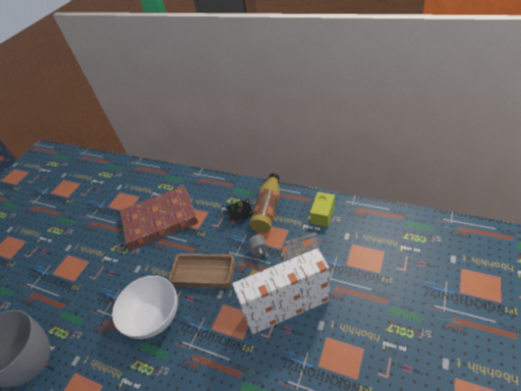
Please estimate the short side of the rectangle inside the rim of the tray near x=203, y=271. 6.5 centimeters
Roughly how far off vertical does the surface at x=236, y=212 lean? 0°
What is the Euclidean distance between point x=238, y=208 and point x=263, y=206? 6.4 centimeters
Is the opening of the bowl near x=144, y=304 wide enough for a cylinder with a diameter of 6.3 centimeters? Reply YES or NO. YES
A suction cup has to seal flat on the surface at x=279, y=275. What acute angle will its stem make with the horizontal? 90°
